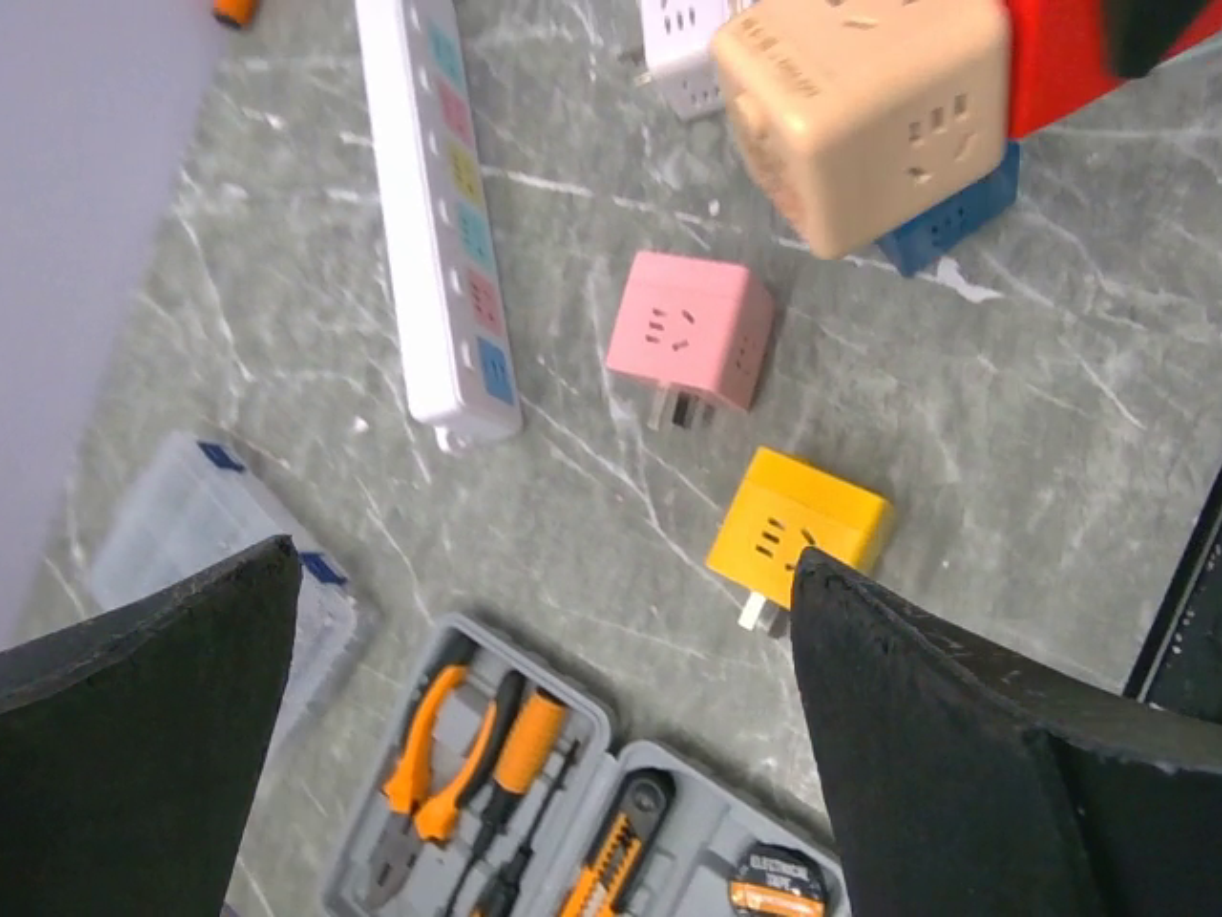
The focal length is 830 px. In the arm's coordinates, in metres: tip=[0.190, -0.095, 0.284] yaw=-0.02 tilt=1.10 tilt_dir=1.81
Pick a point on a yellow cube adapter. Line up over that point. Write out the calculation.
Yellow cube adapter: pixel (797, 511)
Spot straight below the gripper: (822, 582)
Error right in the picture ≈ 0.000 m
Error up in the picture ≈ 0.029 m
Picture right, in the arm's axes = (cos(yaw), sin(yaw)) = (cos(-0.02), sin(-0.02)) = (1.000, -0.020)
Picture up, in the arm's axes = (-sin(yaw), cos(yaw)) = (0.020, 1.000)
Move = error right × picture right + error up × picture up = 0.000 × (1.000, -0.020) + 0.029 × (0.020, 1.000) = (0.001, 0.029) m
Target = tip + move = (0.190, -0.095) + (0.001, 0.029) = (0.191, -0.066) m
Length of the move = √(0.001² + 0.029²) = 0.029 m
Lined up to begin with (within 0.02 m)? 0.029 ≥ 0.02, so no
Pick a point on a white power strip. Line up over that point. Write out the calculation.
White power strip: pixel (430, 190)
Spot straight below the gripper: (822, 582)
Error right in the picture ≈ -0.183 m
Error up in the picture ≈ 0.204 m
Picture right, in the arm's axes = (cos(yaw), sin(yaw)) = (cos(-0.02), sin(-0.02)) = (1.000, -0.020)
Picture up, in the arm's axes = (-sin(yaw), cos(yaw)) = (0.020, 1.000)
Move = error right × picture right + error up × picture up = -0.183 × (1.000, -0.020) + 0.204 × (0.020, 1.000) = (-0.179, 0.208) m
Target = tip + move = (0.190, -0.095) + (-0.179, 0.208) = (0.011, 0.113) m
Length of the move = √((-0.179)² + 0.208²) = 0.274 m
Lined up to begin with (within 0.02 m)? 0.274 ≥ 0.02, so no
